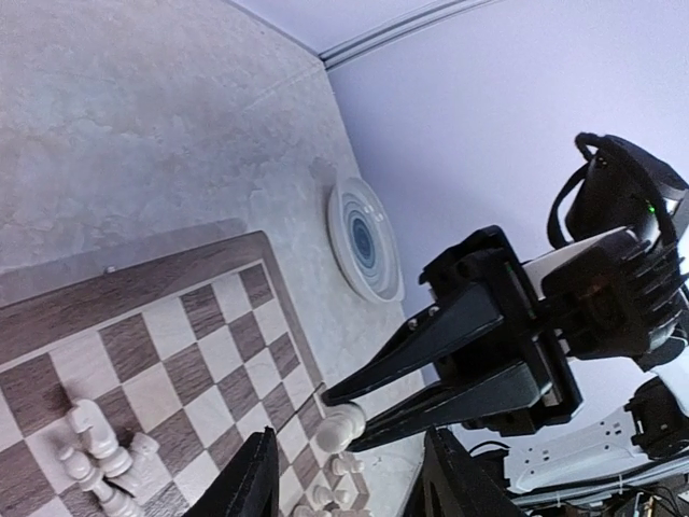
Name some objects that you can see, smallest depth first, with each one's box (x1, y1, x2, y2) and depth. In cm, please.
checkered chess board: [0, 262, 368, 517], 21.3 cm
white plate: [328, 178, 404, 303], 54.9 cm

